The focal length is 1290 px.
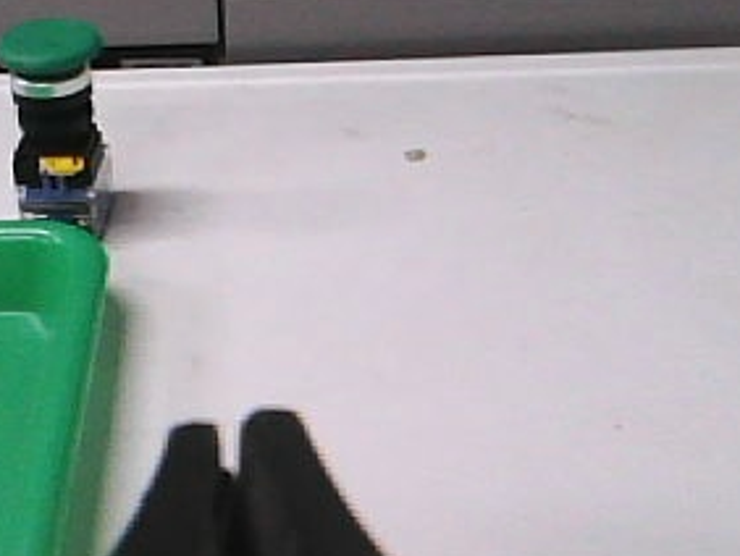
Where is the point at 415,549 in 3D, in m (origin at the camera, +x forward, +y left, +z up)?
(0.351, -0.011, -0.071)

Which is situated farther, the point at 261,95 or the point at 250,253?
the point at 261,95

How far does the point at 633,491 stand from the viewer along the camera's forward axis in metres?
0.372

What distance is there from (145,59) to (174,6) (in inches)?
1.24

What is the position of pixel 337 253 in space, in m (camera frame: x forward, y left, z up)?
(0.469, 0.012, 0.009)

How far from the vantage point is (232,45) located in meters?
0.607

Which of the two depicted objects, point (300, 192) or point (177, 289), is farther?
point (300, 192)

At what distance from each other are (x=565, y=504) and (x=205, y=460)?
0.274 meters

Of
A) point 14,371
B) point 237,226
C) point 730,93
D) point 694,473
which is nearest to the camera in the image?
point 694,473

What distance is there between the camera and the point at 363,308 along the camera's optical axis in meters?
0.440

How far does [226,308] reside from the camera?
439mm

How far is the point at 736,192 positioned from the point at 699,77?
0.099 meters

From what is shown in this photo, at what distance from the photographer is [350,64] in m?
0.601

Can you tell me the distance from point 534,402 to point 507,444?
0.070 ft

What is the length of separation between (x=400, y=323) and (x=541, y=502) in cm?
8.8

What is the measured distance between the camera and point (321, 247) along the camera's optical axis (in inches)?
18.51

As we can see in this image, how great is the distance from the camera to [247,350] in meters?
0.420

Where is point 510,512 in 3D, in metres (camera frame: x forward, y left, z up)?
(0.364, -0.037, -0.063)

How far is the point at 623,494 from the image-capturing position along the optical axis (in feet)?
1.216

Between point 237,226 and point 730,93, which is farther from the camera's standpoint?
point 730,93

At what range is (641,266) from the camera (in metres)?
0.462

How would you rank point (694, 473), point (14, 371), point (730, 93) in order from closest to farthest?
point (694, 473), point (14, 371), point (730, 93)
